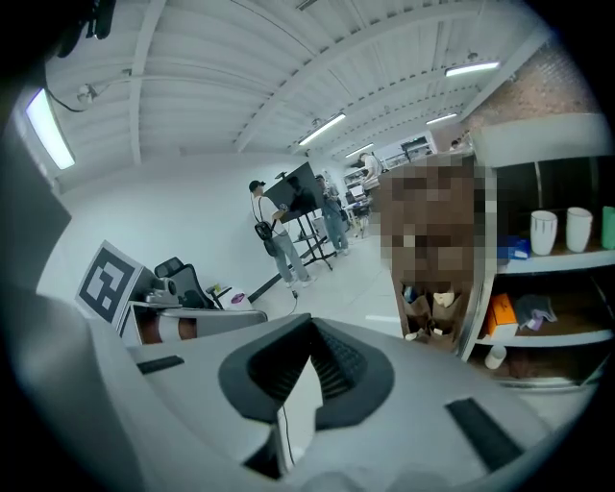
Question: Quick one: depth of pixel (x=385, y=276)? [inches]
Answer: 59.5in

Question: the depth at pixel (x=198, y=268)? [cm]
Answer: 176.9cm

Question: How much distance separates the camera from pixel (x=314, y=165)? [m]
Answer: 3.830m

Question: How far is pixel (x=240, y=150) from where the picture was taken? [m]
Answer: 2.365m

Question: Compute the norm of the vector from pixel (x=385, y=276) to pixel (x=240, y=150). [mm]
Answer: 3208mm

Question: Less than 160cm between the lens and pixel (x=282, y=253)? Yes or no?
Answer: no

